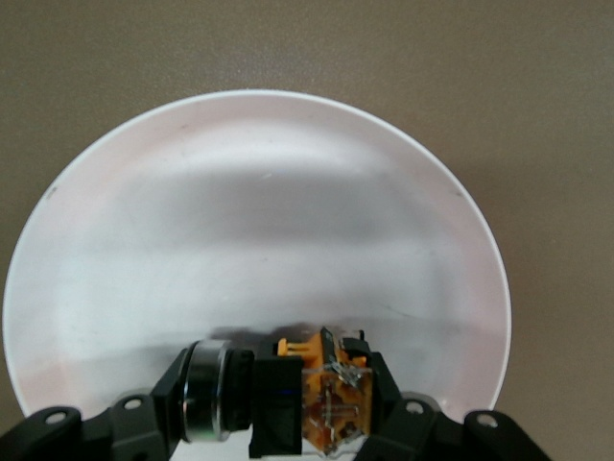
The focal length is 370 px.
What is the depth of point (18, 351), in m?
0.133
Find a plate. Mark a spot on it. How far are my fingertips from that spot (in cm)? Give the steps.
Where the fingertips would meet: pixel (284, 367), depth ≈ 16.4 cm
Plate: pixel (244, 216), depth ≈ 14.0 cm
Ahead = object depth - fingertip depth = 14.0 - 16.4 = -2.4 cm
Right of the fingertips ≈ -1.4 cm
Down from the fingertips ≈ -6.6 cm
Total distance = √(ahead² + right² + down²) = √((-2.4)² + (-1.4)² + (-6.6)²) = 7.2 cm
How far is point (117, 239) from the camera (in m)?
0.137
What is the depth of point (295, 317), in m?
0.149
